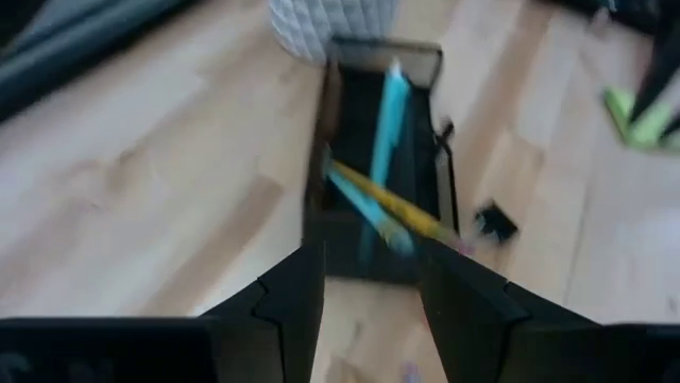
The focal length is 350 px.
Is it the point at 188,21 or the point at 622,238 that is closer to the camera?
the point at 622,238

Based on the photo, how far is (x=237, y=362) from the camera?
38 millimetres

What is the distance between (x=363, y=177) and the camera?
0.28 metres

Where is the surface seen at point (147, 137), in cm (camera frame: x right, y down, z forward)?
(-16.4, -4.8, 28.7)

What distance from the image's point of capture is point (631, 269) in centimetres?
27.6

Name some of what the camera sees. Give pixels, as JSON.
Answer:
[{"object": "teal pen", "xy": [385, 127]}]

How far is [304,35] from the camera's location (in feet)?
1.08

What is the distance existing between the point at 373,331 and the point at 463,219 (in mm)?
119

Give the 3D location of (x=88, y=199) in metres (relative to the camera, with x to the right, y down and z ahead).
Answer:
(-0.188, 0.004, 0.252)

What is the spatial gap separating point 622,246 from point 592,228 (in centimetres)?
2.6

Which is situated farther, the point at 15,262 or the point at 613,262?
the point at 613,262

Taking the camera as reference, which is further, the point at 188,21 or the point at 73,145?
the point at 188,21

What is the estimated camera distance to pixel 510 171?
314mm

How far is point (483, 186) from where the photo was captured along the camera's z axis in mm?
302

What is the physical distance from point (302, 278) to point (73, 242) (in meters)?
0.24

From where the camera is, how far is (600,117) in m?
0.37

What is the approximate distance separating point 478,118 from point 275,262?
0.802ft

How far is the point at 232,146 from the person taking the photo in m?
0.29
